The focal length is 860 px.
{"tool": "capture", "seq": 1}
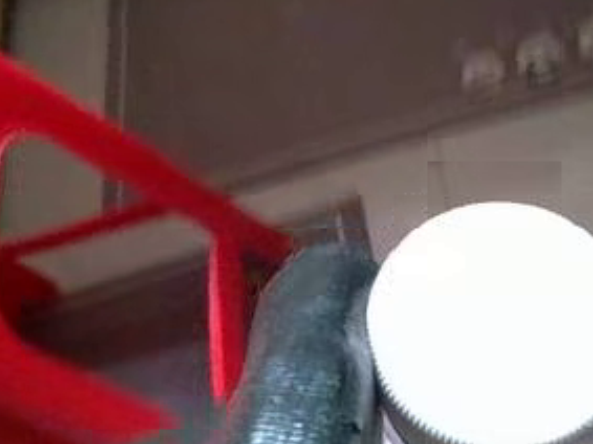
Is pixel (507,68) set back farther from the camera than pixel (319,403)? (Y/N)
Y
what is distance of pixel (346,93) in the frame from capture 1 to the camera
~97.9cm
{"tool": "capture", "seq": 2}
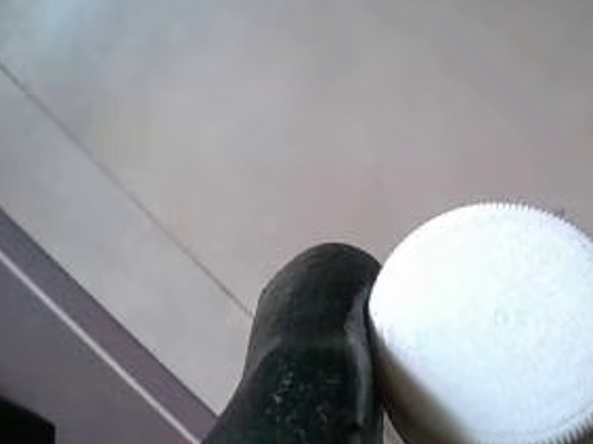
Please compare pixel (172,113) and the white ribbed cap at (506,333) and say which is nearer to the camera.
the white ribbed cap at (506,333)
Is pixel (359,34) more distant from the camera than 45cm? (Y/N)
Y
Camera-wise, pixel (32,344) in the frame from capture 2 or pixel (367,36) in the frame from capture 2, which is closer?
pixel (367,36) in the frame from capture 2
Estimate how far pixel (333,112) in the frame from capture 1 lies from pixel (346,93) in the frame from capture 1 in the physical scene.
~2.7cm
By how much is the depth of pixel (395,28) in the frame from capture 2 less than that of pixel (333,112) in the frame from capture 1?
31.1cm
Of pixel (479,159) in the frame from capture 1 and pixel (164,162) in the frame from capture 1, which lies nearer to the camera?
pixel (164,162) in the frame from capture 1
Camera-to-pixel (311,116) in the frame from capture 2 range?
~69.1cm
